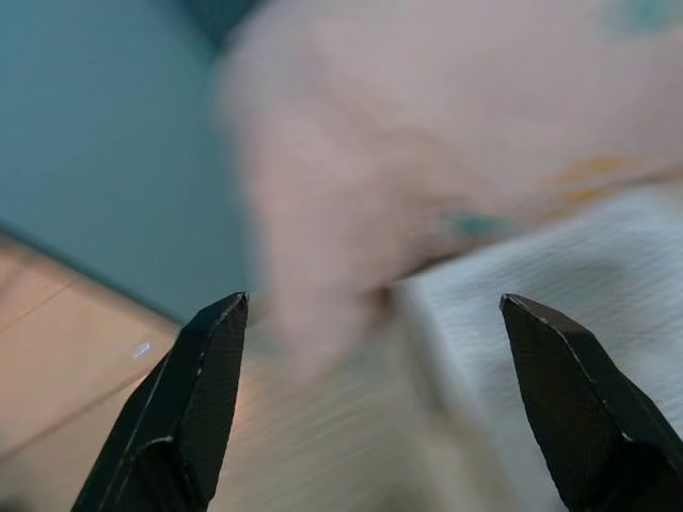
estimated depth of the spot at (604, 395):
71 millimetres
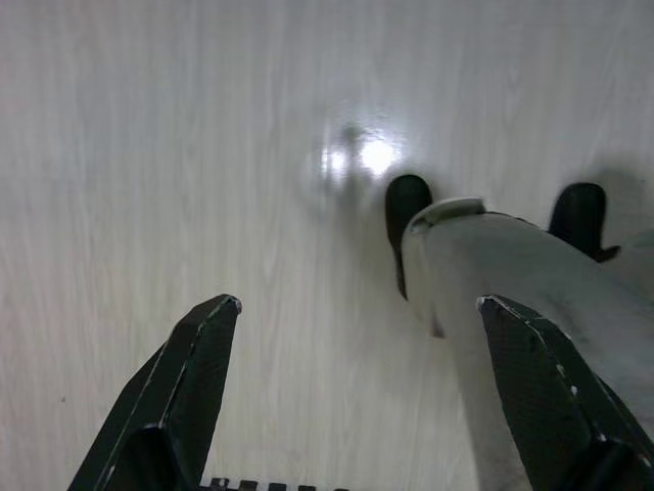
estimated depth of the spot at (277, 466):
730 millimetres
